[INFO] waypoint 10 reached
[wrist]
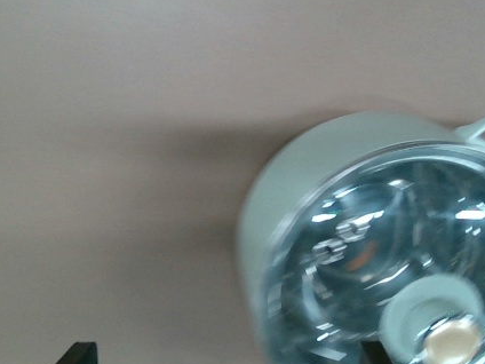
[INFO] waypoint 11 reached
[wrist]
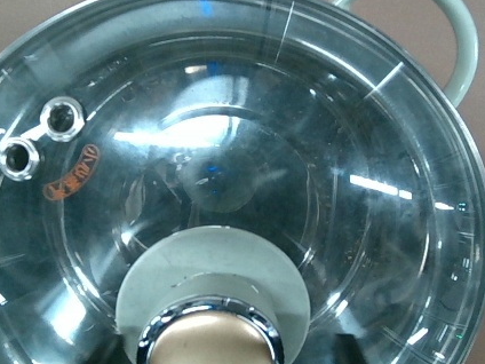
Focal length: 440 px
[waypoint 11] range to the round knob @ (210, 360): 131 mm.
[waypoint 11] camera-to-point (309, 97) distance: 172 mm.
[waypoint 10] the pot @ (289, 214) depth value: 298 mm.
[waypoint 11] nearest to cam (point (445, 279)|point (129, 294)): Point (129, 294).
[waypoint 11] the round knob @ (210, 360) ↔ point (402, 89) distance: 116 mm.
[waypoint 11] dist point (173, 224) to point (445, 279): 117 mm.
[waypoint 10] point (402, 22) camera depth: 399 mm.
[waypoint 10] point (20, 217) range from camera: 418 mm.
